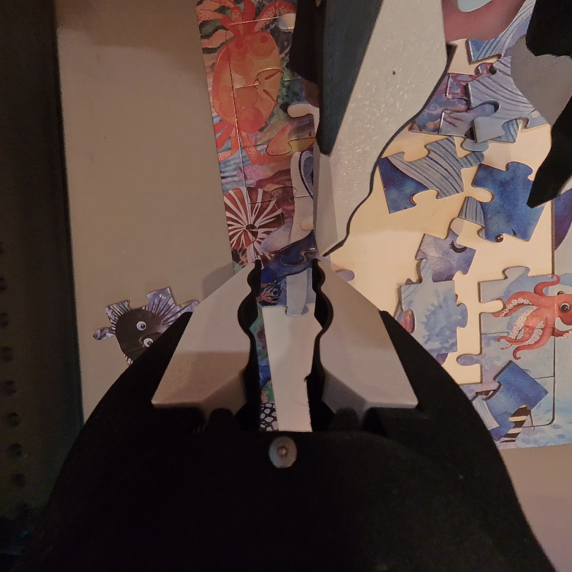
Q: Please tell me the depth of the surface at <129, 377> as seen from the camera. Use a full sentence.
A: The z-distance from the camera to the surface at <129, 377> is 68 mm.
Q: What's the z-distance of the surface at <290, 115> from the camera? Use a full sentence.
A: The distance between the lens and the surface at <290, 115> is 148 mm.
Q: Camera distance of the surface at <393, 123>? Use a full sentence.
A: From where the picture was taken, the surface at <393, 123> is about 79 mm away.
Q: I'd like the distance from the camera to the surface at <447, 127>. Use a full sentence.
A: The surface at <447, 127> appears at a camera distance of 146 mm.
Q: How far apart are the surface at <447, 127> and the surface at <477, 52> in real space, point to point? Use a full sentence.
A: A straight line from the surface at <447, 127> to the surface at <477, 52> would be 43 mm long.
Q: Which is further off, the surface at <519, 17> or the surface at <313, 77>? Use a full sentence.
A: For the surface at <519, 17> versus the surface at <313, 77>, the deeper object is the surface at <519, 17>.
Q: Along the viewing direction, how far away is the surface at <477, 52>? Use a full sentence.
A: Seen from the camera, the surface at <477, 52> lies at a depth of 141 mm.
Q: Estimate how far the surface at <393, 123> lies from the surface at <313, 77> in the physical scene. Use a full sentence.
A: Measured in 3D, the distance from the surface at <313, 77> to the surface at <393, 123> is 33 mm.
